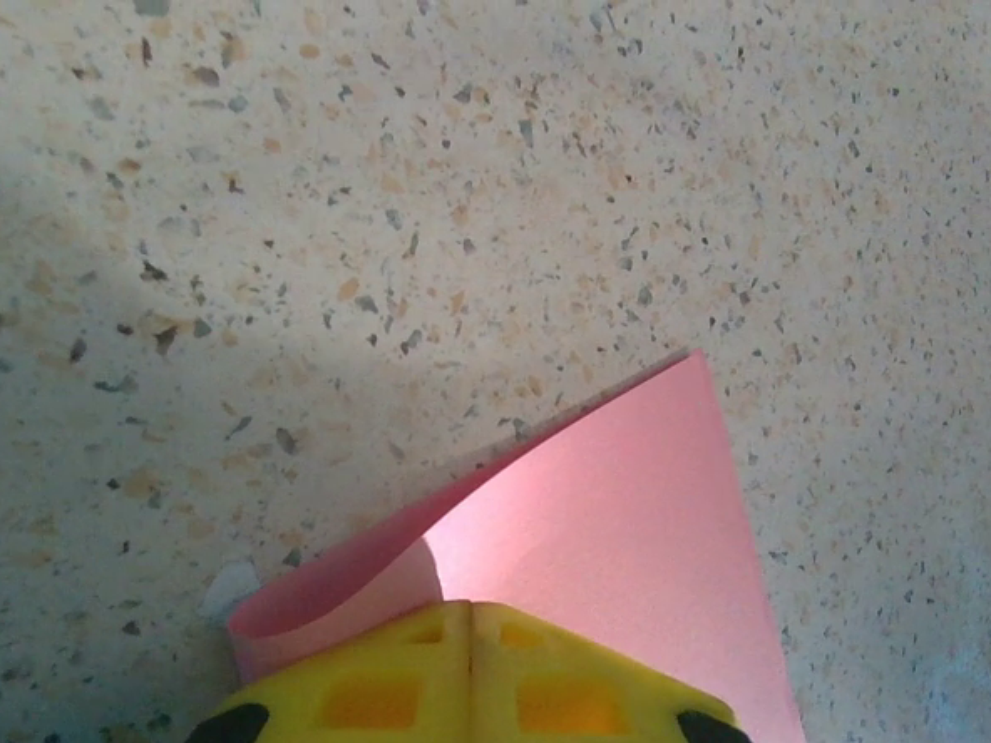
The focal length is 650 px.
left-right and up-down from the tool axis to the paper at column 606, row 531 ... right 23 mm, then up 3 mm
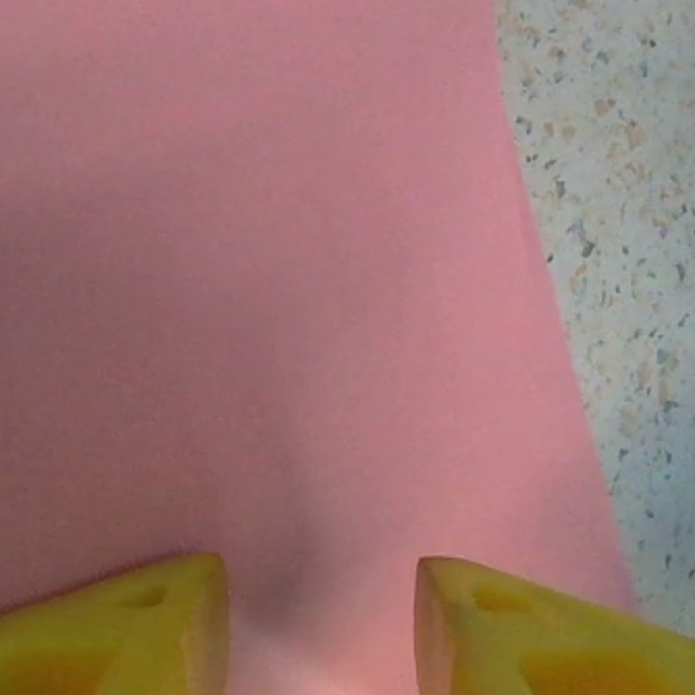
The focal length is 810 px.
left-right and up-down from the tool axis to the pink sheet at column 94, row 221 ... left 24 mm, then up 42 mm
